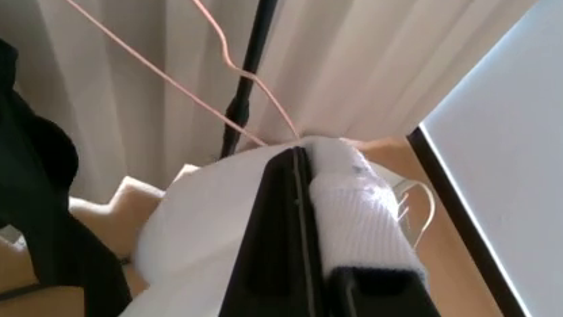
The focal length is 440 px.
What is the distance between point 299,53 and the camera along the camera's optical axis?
3.600 feet

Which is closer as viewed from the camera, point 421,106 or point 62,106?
point 62,106

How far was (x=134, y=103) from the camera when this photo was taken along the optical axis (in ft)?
3.355

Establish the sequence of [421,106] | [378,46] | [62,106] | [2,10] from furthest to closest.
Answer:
1. [421,106]
2. [378,46]
3. [62,106]
4. [2,10]

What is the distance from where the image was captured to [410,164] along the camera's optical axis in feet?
5.787

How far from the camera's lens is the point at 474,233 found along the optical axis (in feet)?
5.245

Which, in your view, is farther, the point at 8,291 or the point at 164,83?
the point at 8,291

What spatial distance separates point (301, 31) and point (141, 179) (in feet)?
2.298

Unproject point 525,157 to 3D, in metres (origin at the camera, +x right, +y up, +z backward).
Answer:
(0.741, 0.001, -1.346)

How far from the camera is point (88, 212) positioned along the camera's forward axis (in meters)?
1.370

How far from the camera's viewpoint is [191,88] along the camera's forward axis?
1080 millimetres

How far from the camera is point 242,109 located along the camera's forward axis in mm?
666

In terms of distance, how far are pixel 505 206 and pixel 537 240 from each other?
5.62 inches

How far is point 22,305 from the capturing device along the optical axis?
46.98 inches

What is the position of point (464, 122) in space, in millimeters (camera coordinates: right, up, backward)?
(632, 123, -1536)

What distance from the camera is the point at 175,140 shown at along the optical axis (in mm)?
1213

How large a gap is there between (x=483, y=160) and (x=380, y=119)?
0.369 m

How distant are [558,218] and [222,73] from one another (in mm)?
1050

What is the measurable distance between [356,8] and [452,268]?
1.052 meters

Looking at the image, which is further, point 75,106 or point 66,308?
point 66,308

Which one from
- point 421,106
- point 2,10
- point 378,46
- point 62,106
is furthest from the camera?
point 421,106

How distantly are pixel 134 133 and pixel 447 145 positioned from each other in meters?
1.102

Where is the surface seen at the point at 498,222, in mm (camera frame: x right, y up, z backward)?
(739, -219, -1496)
